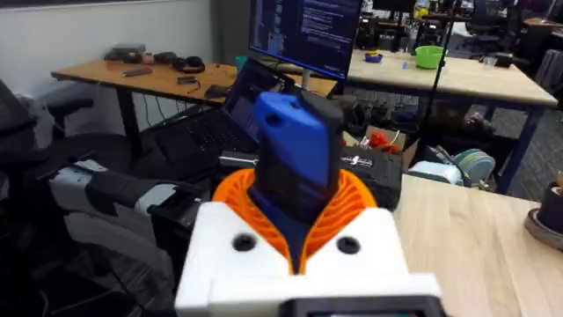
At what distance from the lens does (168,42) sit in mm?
2764

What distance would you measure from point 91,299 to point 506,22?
7209 millimetres

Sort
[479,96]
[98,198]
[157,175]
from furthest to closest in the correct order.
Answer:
[157,175], [479,96], [98,198]

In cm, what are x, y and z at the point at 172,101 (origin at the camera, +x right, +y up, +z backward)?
(-108.7, 50.6, -311.3)

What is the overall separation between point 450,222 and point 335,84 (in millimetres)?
1296

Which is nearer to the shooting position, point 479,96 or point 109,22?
point 479,96

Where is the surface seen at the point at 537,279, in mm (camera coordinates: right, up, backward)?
(449, -224, -571)

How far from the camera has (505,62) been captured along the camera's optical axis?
2.462 m

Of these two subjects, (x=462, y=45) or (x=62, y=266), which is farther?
(x=462, y=45)

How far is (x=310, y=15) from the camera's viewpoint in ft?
4.648

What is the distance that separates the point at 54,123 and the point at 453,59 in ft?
9.303

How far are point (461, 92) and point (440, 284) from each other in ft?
5.645

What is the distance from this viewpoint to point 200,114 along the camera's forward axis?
1.119m

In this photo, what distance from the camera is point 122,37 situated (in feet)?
7.613

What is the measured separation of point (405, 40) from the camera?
519.4 centimetres

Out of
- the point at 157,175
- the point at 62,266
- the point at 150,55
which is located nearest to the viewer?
the point at 62,266

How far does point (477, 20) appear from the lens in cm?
608.3

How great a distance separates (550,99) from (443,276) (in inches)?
73.55

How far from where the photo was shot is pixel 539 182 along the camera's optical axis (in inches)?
98.08

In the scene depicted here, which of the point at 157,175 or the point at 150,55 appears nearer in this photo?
the point at 150,55

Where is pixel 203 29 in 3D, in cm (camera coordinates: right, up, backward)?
(-80.6, 123.0, -317.8)

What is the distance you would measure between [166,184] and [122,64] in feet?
6.225

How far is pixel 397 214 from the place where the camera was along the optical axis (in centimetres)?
70.9
